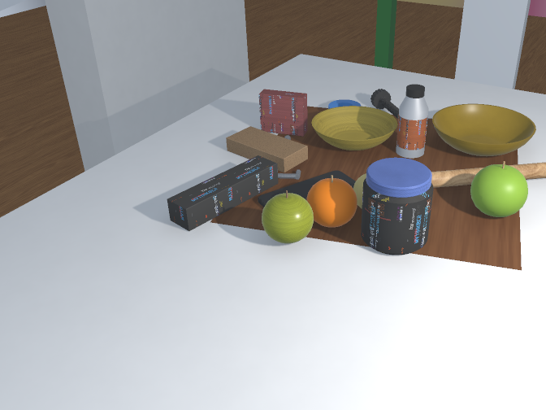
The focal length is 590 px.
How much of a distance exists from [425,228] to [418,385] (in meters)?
0.23

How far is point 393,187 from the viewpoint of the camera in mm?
712

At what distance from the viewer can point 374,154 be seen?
1.01 metres

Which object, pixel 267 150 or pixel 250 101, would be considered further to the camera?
pixel 250 101

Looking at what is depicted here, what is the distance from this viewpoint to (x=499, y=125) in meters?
1.05

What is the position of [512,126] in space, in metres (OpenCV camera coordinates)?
(0.425, -0.139, 1.034)

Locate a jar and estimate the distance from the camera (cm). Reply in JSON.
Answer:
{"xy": [396, 206], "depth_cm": 71.9}

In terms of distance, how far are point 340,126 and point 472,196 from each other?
335mm

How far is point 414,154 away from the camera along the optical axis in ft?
3.25

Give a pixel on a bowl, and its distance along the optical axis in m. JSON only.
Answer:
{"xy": [354, 127], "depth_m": 1.089}

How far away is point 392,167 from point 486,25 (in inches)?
58.01

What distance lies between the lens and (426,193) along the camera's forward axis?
728 mm

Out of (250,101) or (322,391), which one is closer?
(322,391)

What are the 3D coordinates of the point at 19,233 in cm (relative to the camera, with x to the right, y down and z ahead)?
(-35.1, 4.0, 84.5)

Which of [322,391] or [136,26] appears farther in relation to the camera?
[136,26]

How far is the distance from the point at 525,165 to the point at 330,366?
1.635 feet

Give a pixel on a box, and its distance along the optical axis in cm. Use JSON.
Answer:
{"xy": [222, 192], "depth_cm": 85.1}

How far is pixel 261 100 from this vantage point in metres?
1.07

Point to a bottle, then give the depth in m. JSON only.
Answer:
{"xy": [412, 123], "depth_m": 0.960}

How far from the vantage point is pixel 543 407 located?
55.0cm

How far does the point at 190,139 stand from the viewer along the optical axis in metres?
1.09
